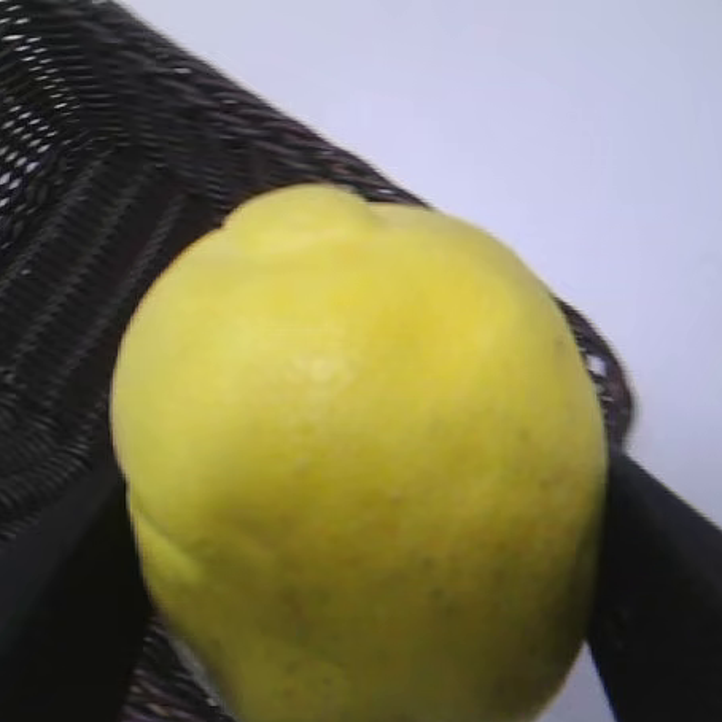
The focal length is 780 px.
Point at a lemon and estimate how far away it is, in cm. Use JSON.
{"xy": [358, 479], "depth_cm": 8.2}
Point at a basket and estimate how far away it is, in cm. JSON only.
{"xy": [8, 239], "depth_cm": 37.4}
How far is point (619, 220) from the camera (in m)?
0.34
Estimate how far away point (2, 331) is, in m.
0.38
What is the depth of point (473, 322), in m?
0.09
